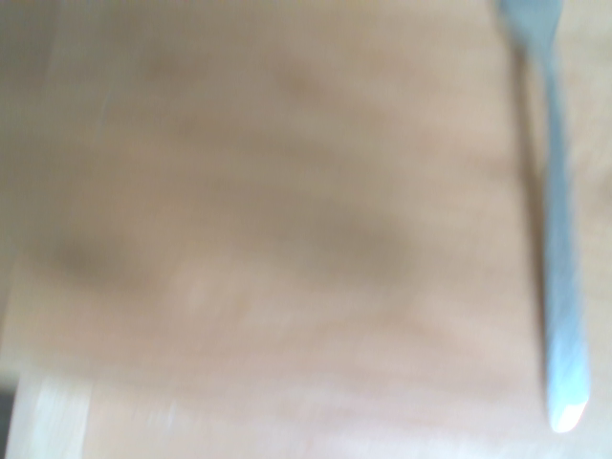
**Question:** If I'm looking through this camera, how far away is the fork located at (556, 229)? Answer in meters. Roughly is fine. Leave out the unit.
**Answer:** 0.23

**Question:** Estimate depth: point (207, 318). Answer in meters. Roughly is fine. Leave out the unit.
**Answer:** 0.22

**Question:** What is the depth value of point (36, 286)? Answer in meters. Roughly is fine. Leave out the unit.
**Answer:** 0.22

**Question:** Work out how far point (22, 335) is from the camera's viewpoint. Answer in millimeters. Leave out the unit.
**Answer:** 221

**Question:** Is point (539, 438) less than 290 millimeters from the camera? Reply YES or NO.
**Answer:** YES

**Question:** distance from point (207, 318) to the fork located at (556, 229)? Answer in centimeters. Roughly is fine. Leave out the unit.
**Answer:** 14

